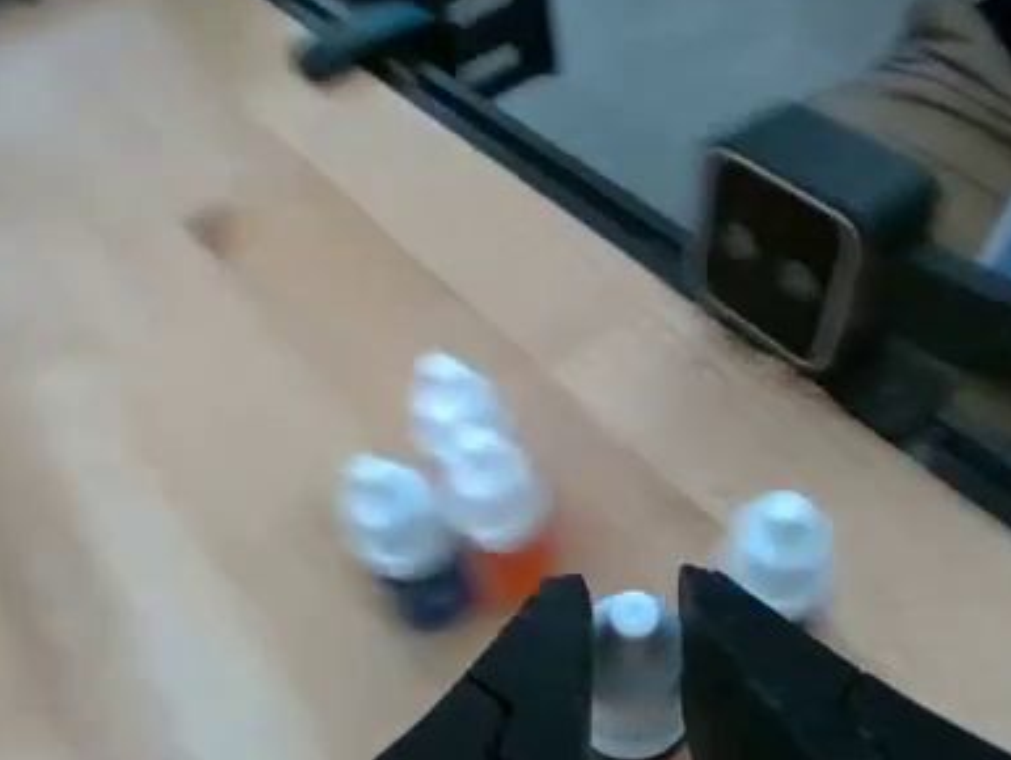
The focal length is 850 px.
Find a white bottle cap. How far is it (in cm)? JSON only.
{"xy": [491, 486], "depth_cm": 15.4}
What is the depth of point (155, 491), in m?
0.219
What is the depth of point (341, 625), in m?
0.188
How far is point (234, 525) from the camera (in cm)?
20.9
